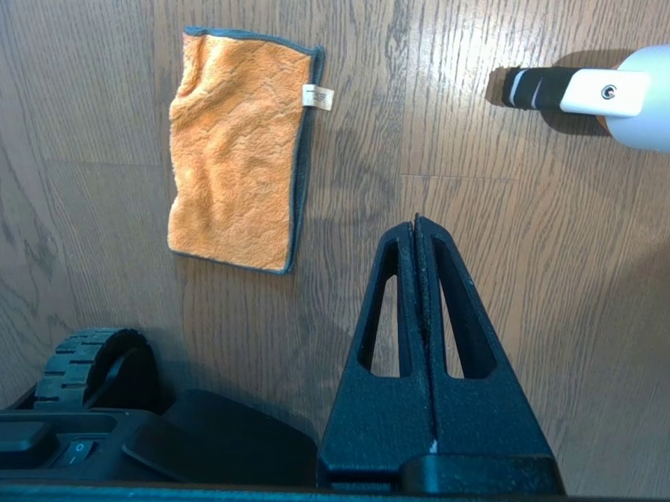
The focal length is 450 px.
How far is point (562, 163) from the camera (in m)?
0.47
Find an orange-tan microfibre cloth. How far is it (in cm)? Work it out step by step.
Pixel: (241, 119)
Edge pixels: (223, 261), (253, 32)
Span in the image = √((253 - 223)² + (261 - 32)²) = 231 px
Physical span ≈ 23.6 cm
Depth = focal length · physical span / span in the image = 450 · 23.6 / 231 = 46.0 cm
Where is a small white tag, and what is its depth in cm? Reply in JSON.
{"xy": [315, 95], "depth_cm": 43.6}
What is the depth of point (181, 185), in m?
0.47
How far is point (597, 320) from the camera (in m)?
0.53
